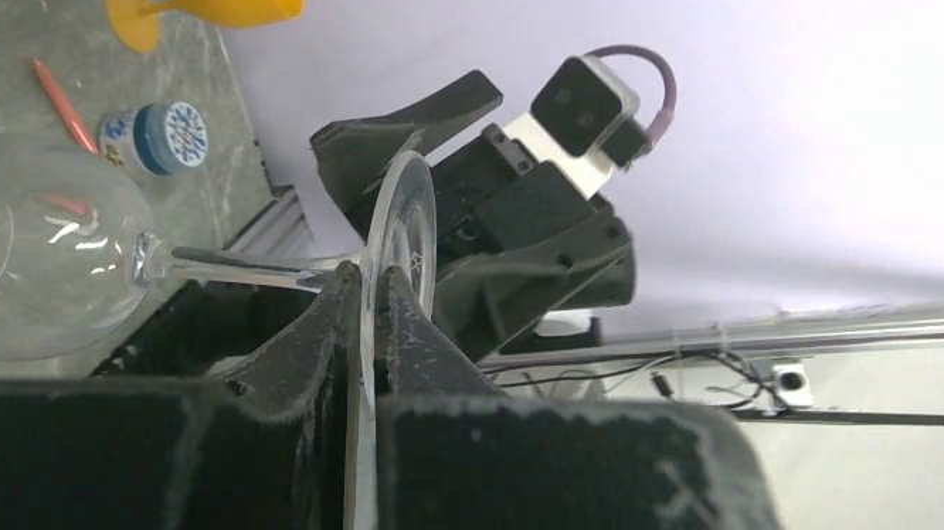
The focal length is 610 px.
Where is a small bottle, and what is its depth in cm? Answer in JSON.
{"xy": [153, 143], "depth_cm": 51.2}
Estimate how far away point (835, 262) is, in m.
0.75
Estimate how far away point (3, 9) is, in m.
0.46
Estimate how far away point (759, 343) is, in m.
0.77
